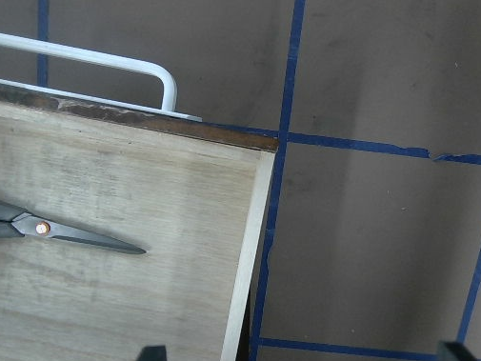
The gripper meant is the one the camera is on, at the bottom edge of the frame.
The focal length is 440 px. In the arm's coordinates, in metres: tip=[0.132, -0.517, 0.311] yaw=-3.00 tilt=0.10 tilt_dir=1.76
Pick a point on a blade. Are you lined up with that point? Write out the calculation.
Blade: at (28, 224)
Spot straight below the gripper: (276, 189)
Error right in the image ≈ -0.195 m
Error up in the image ≈ 0.001 m
Image right, in the arm's axes = (cos(yaw), sin(yaw)) = (cos(-3.00), sin(-3.00)) = (-0.990, -0.141)
Image up, in the arm's axes = (-sin(yaw), cos(yaw)) = (0.141, -0.990)
Move = error right * image right + error up * image up = -0.195 * (-0.990, -0.141) + 0.001 * (0.141, -0.990) = (0.193, 0.027) m
Goal = tip + move = (0.132, -0.517) + (0.193, 0.027) = (0.325, -0.490) m
Distance to move = sqrt(0.193^2 + 0.027^2) = 0.195 m
Lined up (within 0.02 m)? 0.195 >= 0.02, so no
